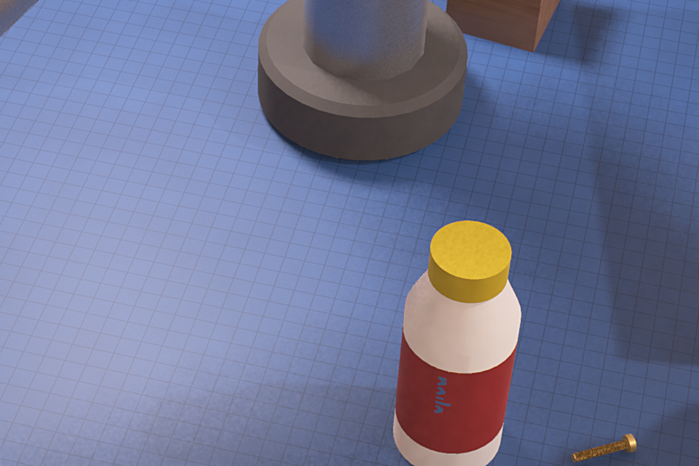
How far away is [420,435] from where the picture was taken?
2.293 feet

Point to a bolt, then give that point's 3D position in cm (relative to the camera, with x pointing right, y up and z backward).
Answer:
(606, 448), at (10.5, -8.8, -71.8)

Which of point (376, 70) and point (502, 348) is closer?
point (502, 348)

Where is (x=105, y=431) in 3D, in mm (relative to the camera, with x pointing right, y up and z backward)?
(-100, -81, -720)

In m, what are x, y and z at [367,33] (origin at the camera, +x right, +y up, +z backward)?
(0.008, 0.091, -0.807)

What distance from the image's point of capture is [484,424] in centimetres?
69.3

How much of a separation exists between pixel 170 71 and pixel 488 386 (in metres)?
0.286

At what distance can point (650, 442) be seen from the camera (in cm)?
72.8

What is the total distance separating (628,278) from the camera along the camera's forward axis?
2.602 feet

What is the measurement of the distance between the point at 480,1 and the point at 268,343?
236 mm

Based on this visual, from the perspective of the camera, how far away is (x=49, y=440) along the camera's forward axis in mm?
716

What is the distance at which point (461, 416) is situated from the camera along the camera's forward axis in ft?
2.245

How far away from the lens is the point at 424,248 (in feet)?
2.628

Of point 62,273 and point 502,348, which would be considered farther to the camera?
point 62,273

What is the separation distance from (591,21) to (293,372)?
28.7 cm

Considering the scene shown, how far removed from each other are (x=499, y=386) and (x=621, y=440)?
7.2cm

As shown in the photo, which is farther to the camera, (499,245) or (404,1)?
(404,1)

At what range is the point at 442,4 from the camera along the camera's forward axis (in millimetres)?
927
